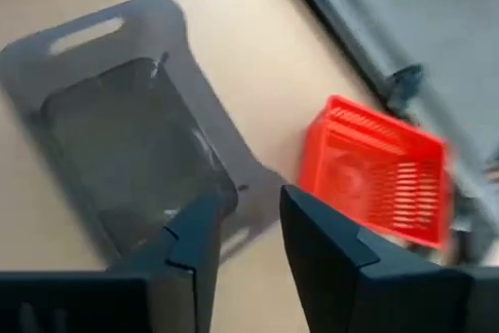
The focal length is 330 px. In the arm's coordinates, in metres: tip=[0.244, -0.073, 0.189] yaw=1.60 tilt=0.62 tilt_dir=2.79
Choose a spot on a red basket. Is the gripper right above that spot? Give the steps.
Red basket: pixel (374, 161)
Spot straight below the gripper: (183, 213)
Offset right in the picture: about 0.213 m
Offset up in the picture: about 0.057 m
Picture right, in the arm's axes = (cos(yaw), sin(yaw)) = (cos(1.60), sin(1.60)) = (-0.029, 1.000)
Picture up, in the arm's axes = (-sin(yaw), cos(yaw)) = (-1.000, -0.029)
Move = offset right * picture right + offset up * picture up = 0.213 * (-0.029, 1.000) + 0.057 * (-1.000, -0.029) = (-0.063, 0.211) m
New position = tip + move = (0.244, -0.073) + (-0.063, 0.211) = (0.181, 0.138) m
Distance to move = sqrt((-0.063)^2 + 0.211^2) = 0.220 m
Lined up (within 0.02 m)? 0.220 >= 0.02, so no
